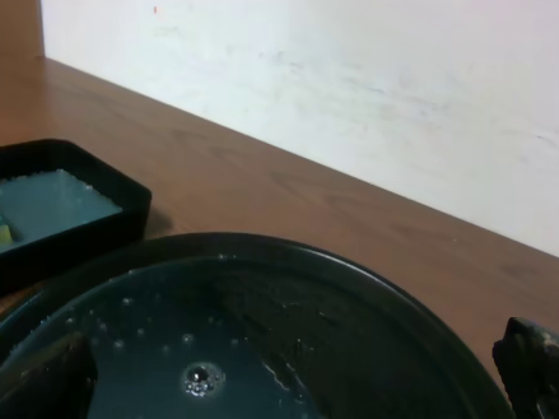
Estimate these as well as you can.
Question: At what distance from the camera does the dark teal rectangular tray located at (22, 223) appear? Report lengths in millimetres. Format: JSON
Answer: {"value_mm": 395}

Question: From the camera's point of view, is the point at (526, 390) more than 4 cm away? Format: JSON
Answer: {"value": true}

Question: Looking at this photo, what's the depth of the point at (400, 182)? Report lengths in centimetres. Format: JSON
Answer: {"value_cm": 60.3}

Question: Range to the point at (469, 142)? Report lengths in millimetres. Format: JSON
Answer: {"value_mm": 538}

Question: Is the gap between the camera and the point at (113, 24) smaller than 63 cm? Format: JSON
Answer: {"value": false}

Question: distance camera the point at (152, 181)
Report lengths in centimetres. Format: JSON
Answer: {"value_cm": 51.9}

